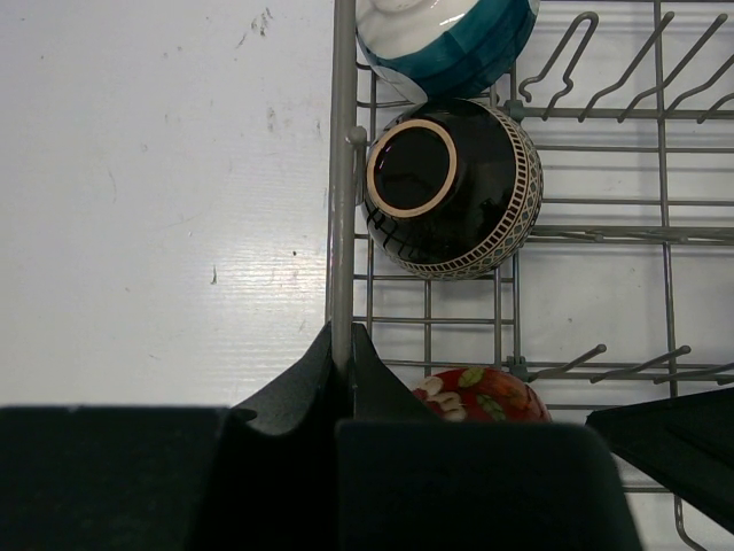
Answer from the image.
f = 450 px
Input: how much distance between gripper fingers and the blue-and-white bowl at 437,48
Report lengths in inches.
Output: Distance from the claw tips to the blue-and-white bowl at 437,48 is estimated at 6.8 inches.
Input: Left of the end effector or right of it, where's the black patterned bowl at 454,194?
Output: Aligning the TCP with the black patterned bowl at 454,194 requires a shift to the right.
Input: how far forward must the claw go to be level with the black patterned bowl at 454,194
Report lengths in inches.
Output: Depth-wise, along the approach, the black patterned bowl at 454,194 lies in front of the fingers by 3.8 inches.
